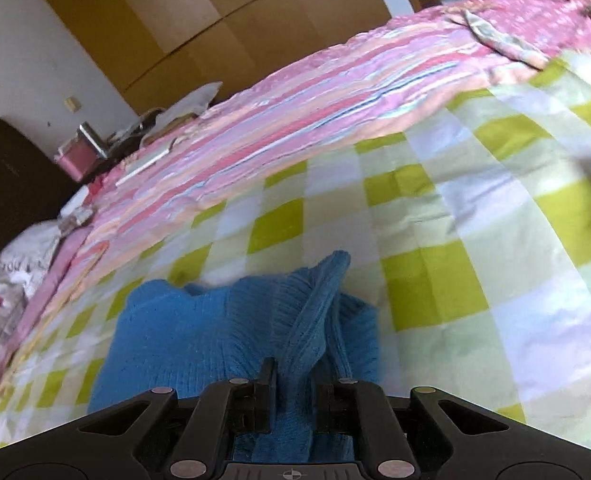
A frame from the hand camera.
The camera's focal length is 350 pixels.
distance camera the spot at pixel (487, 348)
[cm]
15.1 centimeters or so.

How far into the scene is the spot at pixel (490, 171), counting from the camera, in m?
It's about 0.228 meters away.

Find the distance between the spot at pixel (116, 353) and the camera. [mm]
I'd estimate 216 millimeters.

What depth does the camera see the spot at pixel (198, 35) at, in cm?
The depth is 177.3 centimeters.

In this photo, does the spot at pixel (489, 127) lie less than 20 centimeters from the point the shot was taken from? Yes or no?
No

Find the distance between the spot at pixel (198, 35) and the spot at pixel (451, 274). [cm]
It comes to 209.9 centimeters.

